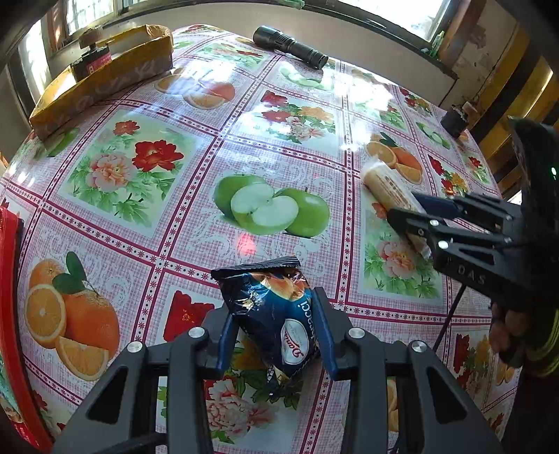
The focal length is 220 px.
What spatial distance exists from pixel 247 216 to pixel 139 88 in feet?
0.575

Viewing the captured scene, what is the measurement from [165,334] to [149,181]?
100mm

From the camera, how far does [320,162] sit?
0.560 ft

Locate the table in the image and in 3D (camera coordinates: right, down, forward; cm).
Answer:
(196, 139), at (-6.5, -7.8, 15.2)

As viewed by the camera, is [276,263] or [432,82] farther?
[432,82]

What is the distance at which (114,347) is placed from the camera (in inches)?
3.38

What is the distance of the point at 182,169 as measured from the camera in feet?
0.458

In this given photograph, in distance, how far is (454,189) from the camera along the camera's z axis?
206 mm

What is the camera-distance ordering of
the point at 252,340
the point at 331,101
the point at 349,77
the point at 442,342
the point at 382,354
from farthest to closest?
the point at 349,77, the point at 331,101, the point at 442,342, the point at 252,340, the point at 382,354

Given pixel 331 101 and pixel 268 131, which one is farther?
pixel 331 101

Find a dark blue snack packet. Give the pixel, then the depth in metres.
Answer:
[275,314], 0.092 metres

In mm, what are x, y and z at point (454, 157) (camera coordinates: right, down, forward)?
(290, -131, 247)

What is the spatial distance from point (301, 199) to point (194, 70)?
19.3 cm

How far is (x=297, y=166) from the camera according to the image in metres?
0.164

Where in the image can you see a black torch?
(289, 45)

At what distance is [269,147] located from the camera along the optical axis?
168 mm

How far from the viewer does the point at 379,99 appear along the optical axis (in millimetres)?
266

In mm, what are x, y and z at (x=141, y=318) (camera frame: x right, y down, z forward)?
(-78, 47, 99)

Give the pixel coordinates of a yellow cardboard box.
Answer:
(101, 80)

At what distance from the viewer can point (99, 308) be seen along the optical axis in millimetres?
89

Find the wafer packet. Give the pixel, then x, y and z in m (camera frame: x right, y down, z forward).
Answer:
(388, 190), at (0.090, -0.038, 0.156)

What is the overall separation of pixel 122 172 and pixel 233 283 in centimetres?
11.4
